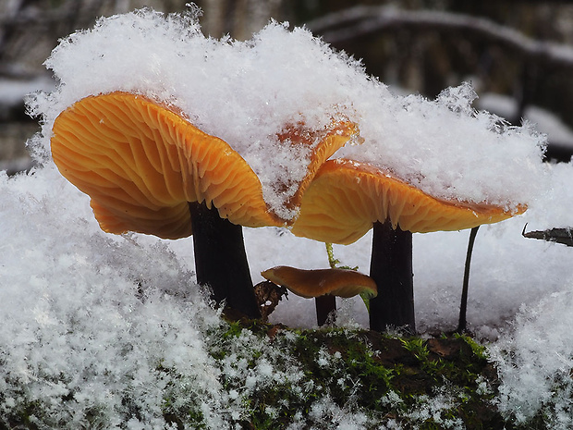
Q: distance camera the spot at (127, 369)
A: Approx. 13.0 cm.
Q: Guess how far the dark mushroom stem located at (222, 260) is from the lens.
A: Approx. 15.9 cm.
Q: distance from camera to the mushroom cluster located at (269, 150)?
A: Approx. 14.2 cm.
